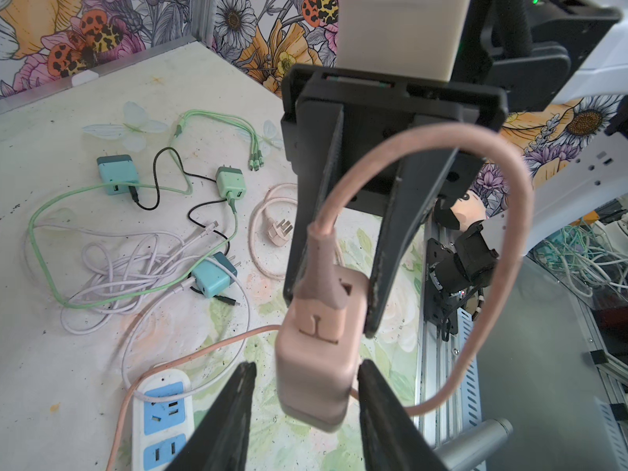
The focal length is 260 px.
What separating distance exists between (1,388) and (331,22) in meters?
0.76

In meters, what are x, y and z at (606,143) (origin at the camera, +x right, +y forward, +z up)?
(0.339, 0.313, 0.100)

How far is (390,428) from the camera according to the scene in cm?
6.7

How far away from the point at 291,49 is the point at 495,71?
628 mm

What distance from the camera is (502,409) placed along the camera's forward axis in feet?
1.55

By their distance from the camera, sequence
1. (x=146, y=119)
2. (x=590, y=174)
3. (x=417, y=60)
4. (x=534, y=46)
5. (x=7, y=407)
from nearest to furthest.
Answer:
(x=417, y=60) → (x=534, y=46) → (x=7, y=407) → (x=590, y=174) → (x=146, y=119)

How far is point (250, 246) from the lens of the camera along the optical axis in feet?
1.36

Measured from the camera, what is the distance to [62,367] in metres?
0.26

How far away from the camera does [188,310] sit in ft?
1.09

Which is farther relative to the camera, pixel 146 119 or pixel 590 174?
pixel 146 119

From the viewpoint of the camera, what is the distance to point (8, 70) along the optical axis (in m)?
0.36

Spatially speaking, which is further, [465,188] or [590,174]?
[590,174]

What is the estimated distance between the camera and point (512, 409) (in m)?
0.48

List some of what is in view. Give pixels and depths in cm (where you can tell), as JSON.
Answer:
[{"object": "pink cable", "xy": [511, 228]}, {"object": "pink charger", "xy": [314, 375], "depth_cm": 8.0}]

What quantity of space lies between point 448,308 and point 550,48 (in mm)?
443

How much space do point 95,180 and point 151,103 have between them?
0.638ft

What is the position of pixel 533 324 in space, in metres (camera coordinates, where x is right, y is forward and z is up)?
(0.510, 0.637, -0.193)

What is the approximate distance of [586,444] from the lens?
517 millimetres
